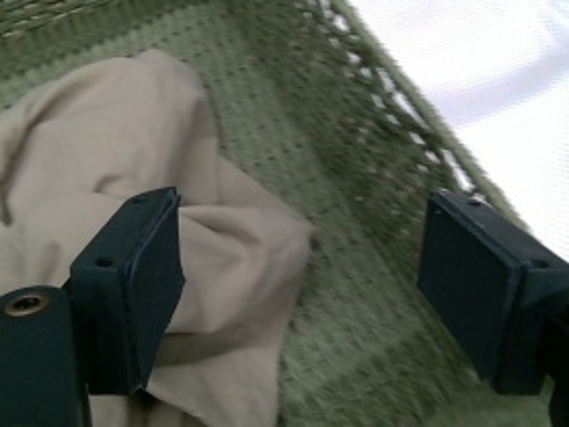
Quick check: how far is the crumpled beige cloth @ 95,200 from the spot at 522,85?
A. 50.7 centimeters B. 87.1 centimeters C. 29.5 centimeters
C.

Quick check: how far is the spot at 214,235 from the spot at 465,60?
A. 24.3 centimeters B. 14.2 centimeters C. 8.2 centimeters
A.

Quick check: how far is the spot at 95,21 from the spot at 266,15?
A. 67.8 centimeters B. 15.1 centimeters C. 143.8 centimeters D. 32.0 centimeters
B.

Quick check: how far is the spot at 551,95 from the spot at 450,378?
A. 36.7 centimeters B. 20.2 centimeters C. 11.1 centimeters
B.

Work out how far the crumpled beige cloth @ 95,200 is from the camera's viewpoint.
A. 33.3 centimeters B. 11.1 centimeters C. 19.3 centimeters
C.

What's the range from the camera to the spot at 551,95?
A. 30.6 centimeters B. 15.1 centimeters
A.

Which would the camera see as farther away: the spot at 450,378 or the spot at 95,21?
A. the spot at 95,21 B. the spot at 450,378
A.

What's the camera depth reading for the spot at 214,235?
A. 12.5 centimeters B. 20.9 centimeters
B.

